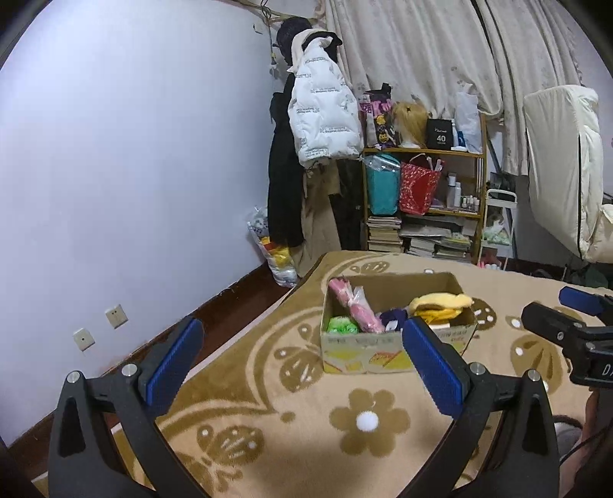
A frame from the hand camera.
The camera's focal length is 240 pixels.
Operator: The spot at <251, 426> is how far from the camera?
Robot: 28.7 cm
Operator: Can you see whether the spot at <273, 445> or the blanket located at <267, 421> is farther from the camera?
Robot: The blanket located at <267, 421>
